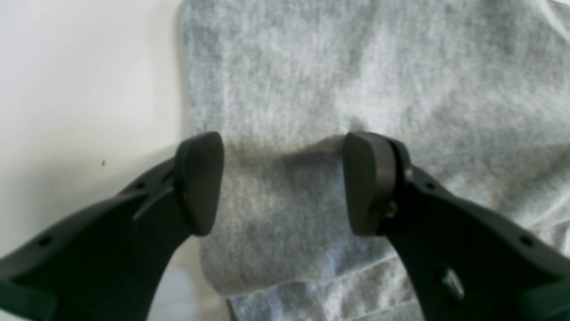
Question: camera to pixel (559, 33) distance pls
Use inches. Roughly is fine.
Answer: Approximately 5 in

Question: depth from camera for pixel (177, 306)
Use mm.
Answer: Approximately 152 mm

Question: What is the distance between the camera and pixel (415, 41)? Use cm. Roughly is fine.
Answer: Approximately 12 cm

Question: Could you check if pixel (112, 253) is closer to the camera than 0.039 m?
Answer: Nope

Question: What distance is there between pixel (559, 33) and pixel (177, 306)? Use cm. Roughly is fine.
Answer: Approximately 26 cm

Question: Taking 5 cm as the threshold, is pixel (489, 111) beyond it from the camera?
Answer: Yep

